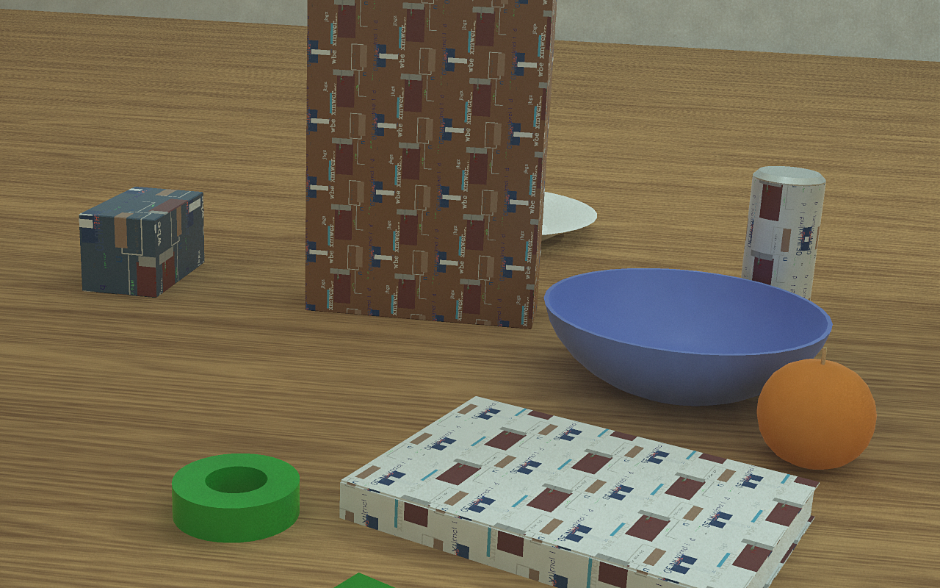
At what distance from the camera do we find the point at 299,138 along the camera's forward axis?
5.620 ft

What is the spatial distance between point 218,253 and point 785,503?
64.2cm

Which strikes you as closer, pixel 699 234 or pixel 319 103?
pixel 319 103

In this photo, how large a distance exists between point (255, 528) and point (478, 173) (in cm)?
39.1

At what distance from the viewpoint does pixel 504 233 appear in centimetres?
94.1

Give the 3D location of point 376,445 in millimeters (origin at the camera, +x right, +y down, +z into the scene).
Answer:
(-56, 90, 737)

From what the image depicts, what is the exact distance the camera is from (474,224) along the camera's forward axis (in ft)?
3.09

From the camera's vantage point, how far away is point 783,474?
2.210 ft

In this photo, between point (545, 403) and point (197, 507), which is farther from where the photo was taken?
point (545, 403)

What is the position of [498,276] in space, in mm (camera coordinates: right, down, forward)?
(22, -13, 951)

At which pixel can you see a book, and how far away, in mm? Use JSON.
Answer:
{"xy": [580, 503], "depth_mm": 629}

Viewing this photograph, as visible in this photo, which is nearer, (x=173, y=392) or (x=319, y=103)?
(x=173, y=392)

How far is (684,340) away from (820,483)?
0.22 metres

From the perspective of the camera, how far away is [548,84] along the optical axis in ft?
3.03

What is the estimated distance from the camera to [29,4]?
343.4 cm

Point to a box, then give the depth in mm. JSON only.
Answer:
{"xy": [142, 241], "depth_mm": 980}

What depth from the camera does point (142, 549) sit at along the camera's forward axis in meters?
0.61

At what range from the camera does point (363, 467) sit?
2.158 ft

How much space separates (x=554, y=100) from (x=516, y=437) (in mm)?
1558
